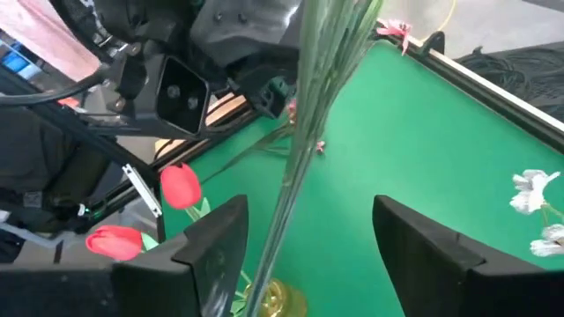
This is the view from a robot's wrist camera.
Which is nearest the camera out of the point at (462,257) and the point at (326,175)? Tell me briefly.
=> It looks like the point at (462,257) is nearer.
From this vantage point, how far off is the point at (414,136) in cm? Tell me briefly.
=> Its depth is about 55.5 cm.
How far back from the lens is the point at (112,178) in cm? Tell me briefly.
=> That's 154.8 cm.
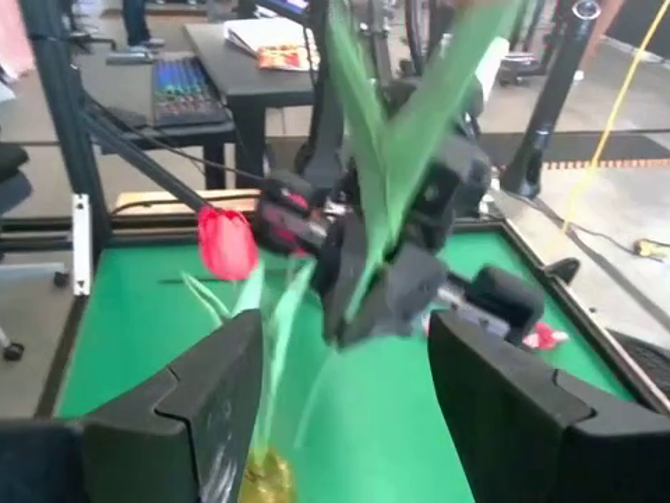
Which is nearest the camera out of the point at (173,81) and the point at (31,327)? Tell me briefly.
=> It looks like the point at (173,81) is nearer.
From this vantage point, how far off is the point at (7,44) in cm? Tell me briefly.
=> Its depth is about 355.2 cm.
How far back from the lens is the point at (176,405) in cm? Tell me briefly.
=> That's 6.1 cm.
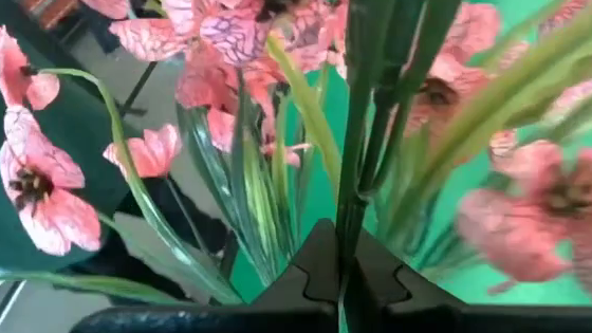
Which is nearest the camera out of the point at (335,244) and the point at (384,332)? Tell me briefly.
=> It looks like the point at (384,332) is nearer.
From this vantage point, how far off is the point at (321,234) in cm? Tell me briefly.
=> Its depth is about 9.0 cm.
How far back from the lens is the point at (589,330) in cm? Tell me briefly.
=> That's 3.3 cm.
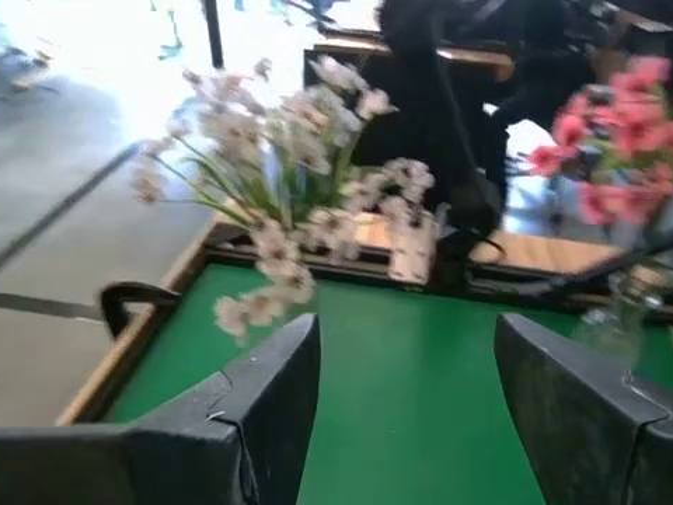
Which is nearest the camera out of the point at (321,277) and the point at (265,135)? Tell me briefly.
=> It looks like the point at (265,135) is nearer.
From this vantage point, how far off is the point at (68,366) in cm? Tell me briefly.
=> Its depth is about 155.6 cm.
How far back from the lens is the point at (403,480) in cm? Tell me briefly.
=> That's 44.9 cm.
